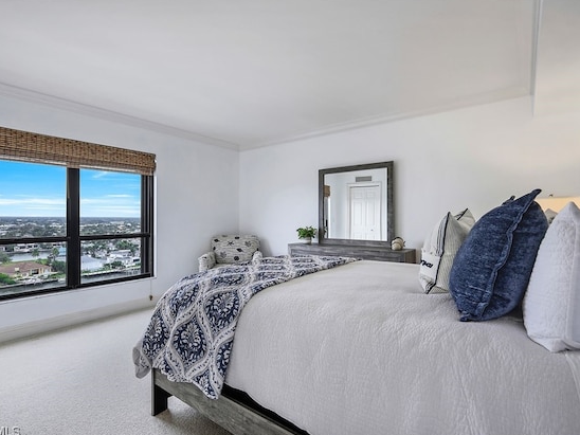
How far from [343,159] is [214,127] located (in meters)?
1.83

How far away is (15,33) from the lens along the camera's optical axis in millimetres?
2174

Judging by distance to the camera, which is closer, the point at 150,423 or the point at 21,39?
the point at 150,423

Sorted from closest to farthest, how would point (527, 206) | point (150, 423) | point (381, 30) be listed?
point (527, 206) < point (150, 423) < point (381, 30)

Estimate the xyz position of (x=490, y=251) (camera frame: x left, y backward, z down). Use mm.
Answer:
(-738, -1191, 125)

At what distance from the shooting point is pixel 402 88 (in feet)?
10.3

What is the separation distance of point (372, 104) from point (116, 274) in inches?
146

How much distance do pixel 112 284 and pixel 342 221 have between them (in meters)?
3.02

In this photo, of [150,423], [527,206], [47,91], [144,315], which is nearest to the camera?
[527,206]

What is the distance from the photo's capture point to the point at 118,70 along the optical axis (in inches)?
107

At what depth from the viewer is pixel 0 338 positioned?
305 cm

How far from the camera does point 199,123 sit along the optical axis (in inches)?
167

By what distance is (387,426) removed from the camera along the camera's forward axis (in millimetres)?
1052

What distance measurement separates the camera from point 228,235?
5.09 m

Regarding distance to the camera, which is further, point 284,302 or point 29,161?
point 29,161

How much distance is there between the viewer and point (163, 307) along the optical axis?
1.78m

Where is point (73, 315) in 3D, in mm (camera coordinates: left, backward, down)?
(2409, -3532, 1095)

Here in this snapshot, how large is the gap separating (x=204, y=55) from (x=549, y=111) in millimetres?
3106

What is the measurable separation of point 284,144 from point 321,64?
7.90 ft

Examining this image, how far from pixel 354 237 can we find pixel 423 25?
265 cm

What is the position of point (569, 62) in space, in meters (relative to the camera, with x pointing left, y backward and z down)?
(-1.80, -2.10, -1.00)

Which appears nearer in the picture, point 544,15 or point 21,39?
point 544,15

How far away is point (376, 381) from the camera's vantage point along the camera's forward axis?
110 cm
